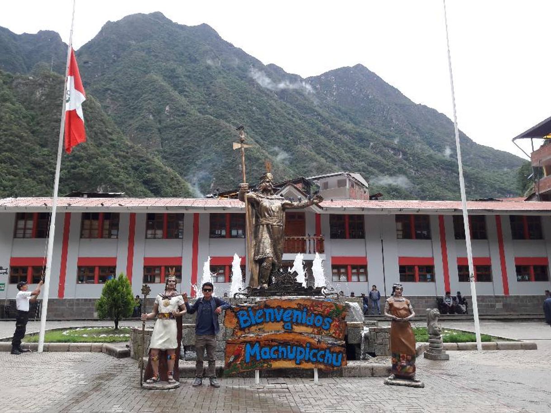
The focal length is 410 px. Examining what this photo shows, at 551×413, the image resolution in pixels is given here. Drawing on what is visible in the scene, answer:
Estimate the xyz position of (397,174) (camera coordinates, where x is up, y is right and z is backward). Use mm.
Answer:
(5799, 22294, -75701)

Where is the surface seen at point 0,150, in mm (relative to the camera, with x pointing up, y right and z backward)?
(6058, -29714, -44608)

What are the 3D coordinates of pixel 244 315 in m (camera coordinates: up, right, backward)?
(-1.81, -0.52, -6.87)

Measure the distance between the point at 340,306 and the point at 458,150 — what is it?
732cm

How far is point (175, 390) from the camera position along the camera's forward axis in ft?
20.6

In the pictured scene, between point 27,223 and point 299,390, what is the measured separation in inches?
810

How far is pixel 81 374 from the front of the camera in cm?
758

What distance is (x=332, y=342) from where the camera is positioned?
695cm

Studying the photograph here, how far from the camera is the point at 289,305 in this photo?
23.0ft

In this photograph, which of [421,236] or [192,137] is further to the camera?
[192,137]

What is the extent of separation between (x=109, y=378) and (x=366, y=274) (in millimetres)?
17696

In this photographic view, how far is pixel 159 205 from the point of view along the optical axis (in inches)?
836

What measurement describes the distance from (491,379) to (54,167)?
4985cm

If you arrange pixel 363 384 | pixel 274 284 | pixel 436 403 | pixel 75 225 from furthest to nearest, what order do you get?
pixel 75 225, pixel 274 284, pixel 363 384, pixel 436 403

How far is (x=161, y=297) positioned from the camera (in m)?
6.66

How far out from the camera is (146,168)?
179ft

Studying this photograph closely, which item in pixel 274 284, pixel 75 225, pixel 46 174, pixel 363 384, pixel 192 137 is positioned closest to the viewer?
pixel 363 384

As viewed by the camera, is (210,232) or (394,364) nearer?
(394,364)

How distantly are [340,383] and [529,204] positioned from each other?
73.9 feet

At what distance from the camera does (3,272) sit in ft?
69.0

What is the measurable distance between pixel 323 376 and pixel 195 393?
238 cm

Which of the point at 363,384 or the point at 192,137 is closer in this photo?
the point at 363,384

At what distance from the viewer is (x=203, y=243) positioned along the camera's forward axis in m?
22.6
